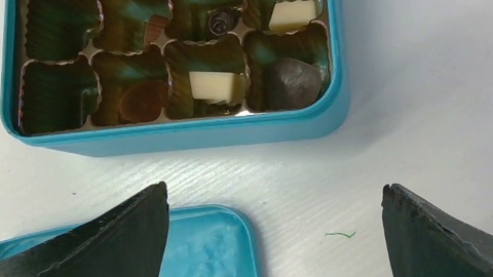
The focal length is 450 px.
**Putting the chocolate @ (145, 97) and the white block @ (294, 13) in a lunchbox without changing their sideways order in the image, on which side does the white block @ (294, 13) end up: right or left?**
right

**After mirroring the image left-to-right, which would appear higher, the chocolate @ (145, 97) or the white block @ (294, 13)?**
the white block

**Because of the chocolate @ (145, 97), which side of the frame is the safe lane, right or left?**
right

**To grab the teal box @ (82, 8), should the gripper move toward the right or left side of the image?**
left

